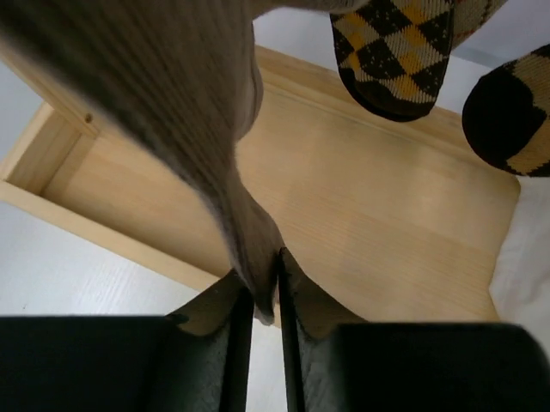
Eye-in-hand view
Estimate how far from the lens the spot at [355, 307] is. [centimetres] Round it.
30
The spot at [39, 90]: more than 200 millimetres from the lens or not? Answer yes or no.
yes
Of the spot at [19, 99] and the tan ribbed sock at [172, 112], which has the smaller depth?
tan ribbed sock at [172, 112]
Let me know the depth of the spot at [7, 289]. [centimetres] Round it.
32
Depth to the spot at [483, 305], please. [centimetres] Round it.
30
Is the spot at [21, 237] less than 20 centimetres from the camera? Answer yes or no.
no
